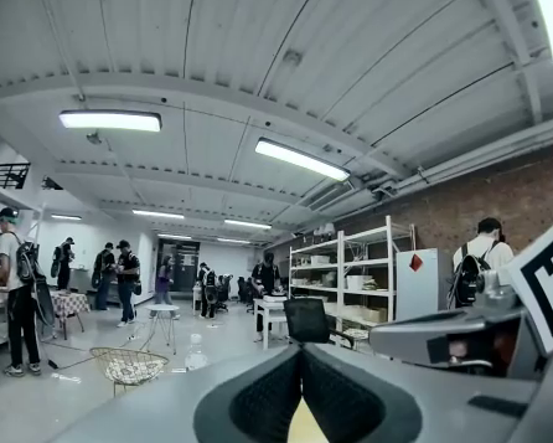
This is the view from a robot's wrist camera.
the surface at (124,225) to the surface at (334,219) straight line (centimeters) = 607
point-to-point distance the surface at (303,187)–the surface at (442,233) (centimeters) = 254
line length the surface at (225,155) to the surface at (386,114) (centimeters) = 226
nearest pick (the surface at (225,155), the surface at (442,233)) = surface at (442,233)
the surface at (303,187) observed depth (centimeters) = 371
the surface at (124,225) minus the surface at (407,135) depth (centimeters) = 302
estimated depth of the surface at (386,114) (centimeters) = 181
depth reading for the surface at (334,219) (centimeters) = 437
